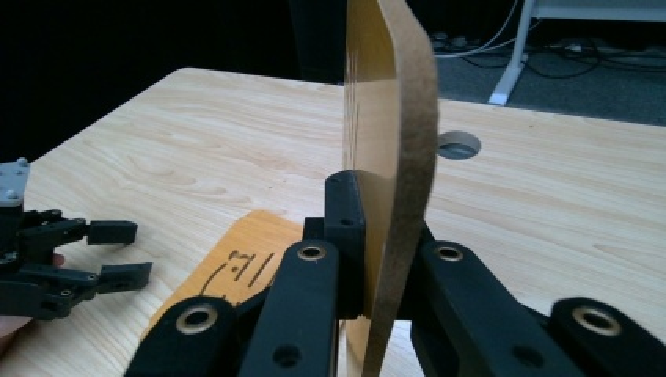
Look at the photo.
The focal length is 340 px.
Query: Say whether the spot at (591,80) is located less than 3000 mm from the camera that shot this.
Result: Yes.
Query: Which sits further from the lens, the spot at (124,360) or the spot at (142,259)?
Result: The spot at (142,259).
Query: Between the spot at (605,225) and the spot at (256,69), what's closest to the camera?
Result: The spot at (605,225).
Query: How far is the spot at (142,259) from the spot at (256,69)? (in millimeters)
Result: About 1386 mm.
